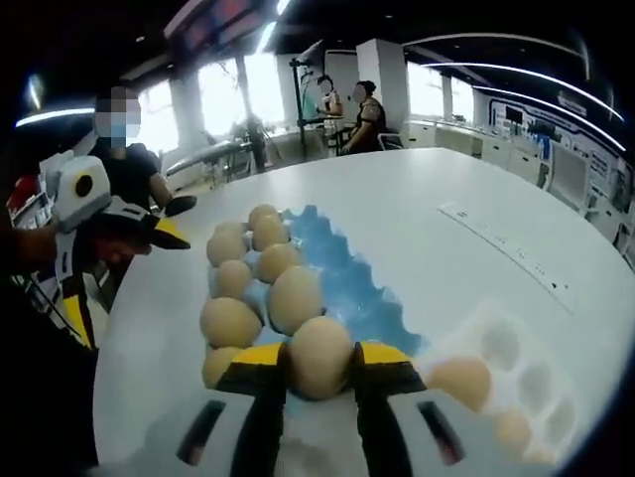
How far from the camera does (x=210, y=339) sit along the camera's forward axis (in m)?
0.12

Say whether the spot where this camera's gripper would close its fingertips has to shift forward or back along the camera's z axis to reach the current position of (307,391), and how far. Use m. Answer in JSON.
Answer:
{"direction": "back", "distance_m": 0.037}

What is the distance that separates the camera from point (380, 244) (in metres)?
0.26

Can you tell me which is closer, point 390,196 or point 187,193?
point 390,196

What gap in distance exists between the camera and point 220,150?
22.09 inches

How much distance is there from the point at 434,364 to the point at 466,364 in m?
0.02

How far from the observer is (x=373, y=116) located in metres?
1.73

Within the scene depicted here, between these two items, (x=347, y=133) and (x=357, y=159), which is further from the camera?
(x=347, y=133)

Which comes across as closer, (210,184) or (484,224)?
(484,224)

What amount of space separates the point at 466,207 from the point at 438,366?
1.095 feet

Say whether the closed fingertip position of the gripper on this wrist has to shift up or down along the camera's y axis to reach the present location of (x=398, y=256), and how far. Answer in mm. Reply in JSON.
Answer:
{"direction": "up", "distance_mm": 42}

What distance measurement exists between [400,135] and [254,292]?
7.450 feet

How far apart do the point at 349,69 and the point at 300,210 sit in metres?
4.79

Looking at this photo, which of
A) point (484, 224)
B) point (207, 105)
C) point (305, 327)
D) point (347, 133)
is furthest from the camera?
point (207, 105)

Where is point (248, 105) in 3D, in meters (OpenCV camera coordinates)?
(-0.272, -0.530, 0.634)

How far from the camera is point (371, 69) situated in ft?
9.59

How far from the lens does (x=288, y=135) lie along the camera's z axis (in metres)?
1.79

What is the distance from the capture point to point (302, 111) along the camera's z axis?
1.55 metres

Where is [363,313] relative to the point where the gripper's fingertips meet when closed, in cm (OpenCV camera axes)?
(2.1, -0.5, 2.0)

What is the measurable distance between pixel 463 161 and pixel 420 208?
0.52 meters

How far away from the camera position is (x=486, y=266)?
196 millimetres

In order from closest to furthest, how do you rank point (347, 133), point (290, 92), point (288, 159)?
1. point (288, 159)
2. point (347, 133)
3. point (290, 92)

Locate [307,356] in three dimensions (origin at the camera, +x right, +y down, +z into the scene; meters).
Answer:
(-0.007, 0.059, 0.100)

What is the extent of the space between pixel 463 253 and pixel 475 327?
0.13 metres

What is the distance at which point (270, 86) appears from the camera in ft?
10.57

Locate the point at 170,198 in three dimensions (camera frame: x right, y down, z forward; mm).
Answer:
(-615, -193, 683)

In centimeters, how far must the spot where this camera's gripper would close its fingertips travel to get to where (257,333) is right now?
5.4
